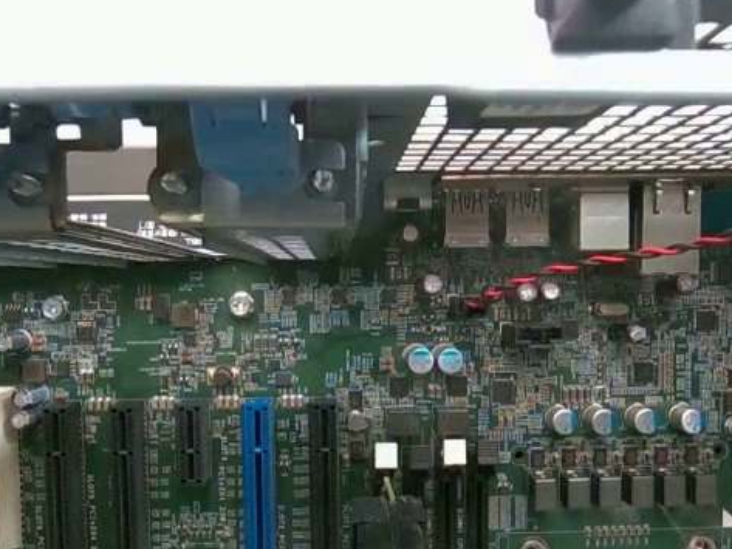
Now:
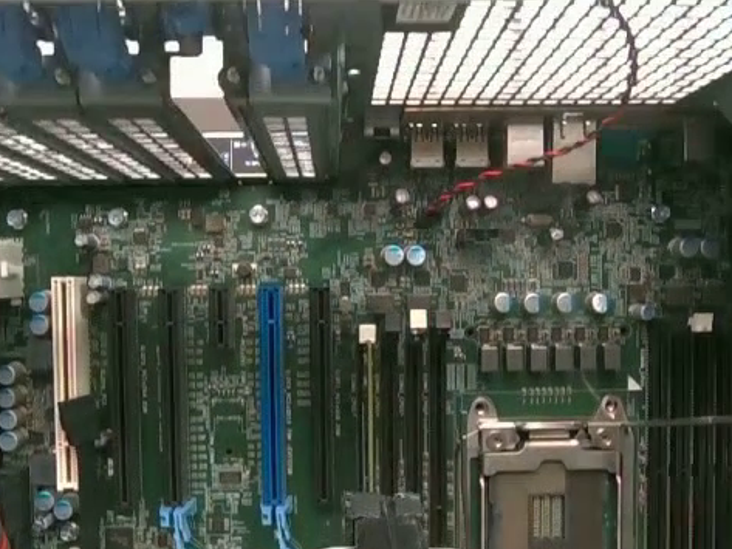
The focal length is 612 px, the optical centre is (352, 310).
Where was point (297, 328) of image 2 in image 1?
[293, 451]
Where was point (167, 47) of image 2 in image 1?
[62, 134]
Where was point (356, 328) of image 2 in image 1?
[371, 450]
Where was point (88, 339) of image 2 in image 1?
[18, 468]
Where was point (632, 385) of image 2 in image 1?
[728, 521]
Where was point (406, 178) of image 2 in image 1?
[435, 255]
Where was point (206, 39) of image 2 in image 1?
[128, 123]
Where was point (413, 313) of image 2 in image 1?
[449, 443]
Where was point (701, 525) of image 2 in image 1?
out of view
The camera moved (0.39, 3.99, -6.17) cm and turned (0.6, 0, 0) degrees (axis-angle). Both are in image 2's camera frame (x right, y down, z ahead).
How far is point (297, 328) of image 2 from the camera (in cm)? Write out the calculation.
Same point in image 1: (293, 451)
Lens distortion: small
Without the rotation = (293, 451) rotated by (-0.6, 0, 0) degrees = (293, 458)
Parallax in y = 458 − 328 = 130 px
Pixels from centre = 458 − 310 = 148 px
Depth = (focal length × move down − pixels from centre × move ahead) / parallax = (612 × 3.99 − 148 × (-6.17)) / 130 = (2441.88 − (-913.16)) / 130 = 3355.04 / 130 = 25.8 cm
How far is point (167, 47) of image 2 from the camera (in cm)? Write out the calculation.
Same point in image 1: (62, 134)
Lens distortion: small
Without the rotation = (62, 134) rotated by (-0.6, 0, 0) degrees = (63, 141)
Parallax in x = 63 − 167 = -104 px
Pixels from centre = 63 − 352 = -289 px
Depth = (focal length × move right − pixels from centre × move ahead) / parallax = (612 × 0.39 − (-289) × (-6.17)) / (-104) = (238.68 − 1783.13) / (-104) = -1544.45 / (-104) = 14.9 cm
